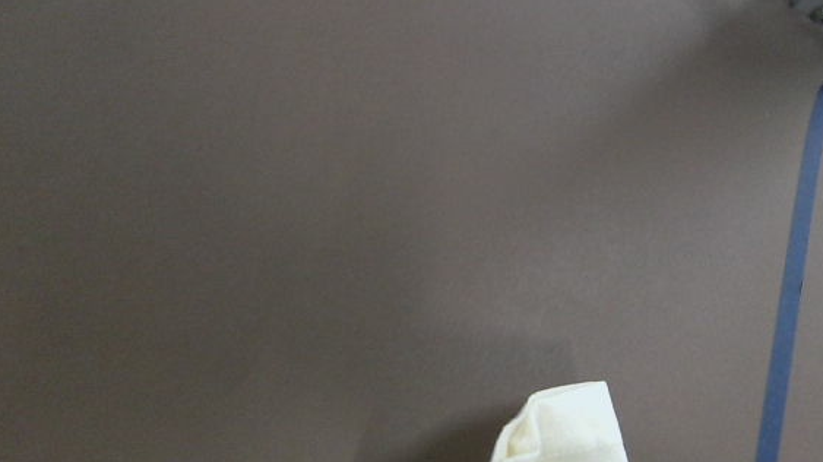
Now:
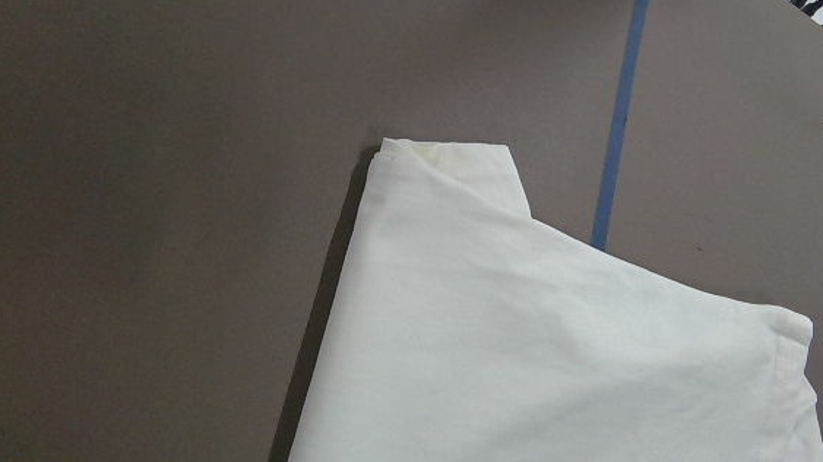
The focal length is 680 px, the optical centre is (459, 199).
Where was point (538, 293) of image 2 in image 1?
out of view
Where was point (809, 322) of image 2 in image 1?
out of view
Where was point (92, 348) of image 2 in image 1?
out of view
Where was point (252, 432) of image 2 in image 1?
out of view
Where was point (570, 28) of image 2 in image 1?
[722, 162]
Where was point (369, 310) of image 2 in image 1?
out of view
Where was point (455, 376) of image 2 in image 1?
out of view
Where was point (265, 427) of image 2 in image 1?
out of view
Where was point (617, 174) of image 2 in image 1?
[791, 367]
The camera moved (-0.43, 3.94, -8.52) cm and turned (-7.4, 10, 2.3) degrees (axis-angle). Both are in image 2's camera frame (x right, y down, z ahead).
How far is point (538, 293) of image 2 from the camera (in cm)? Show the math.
Same point in image 1: out of view, so can't triangulate
Depth ≈ 33.4 cm
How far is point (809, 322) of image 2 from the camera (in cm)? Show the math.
Same point in image 1: out of view, so can't triangulate
Depth ≈ 43.2 cm
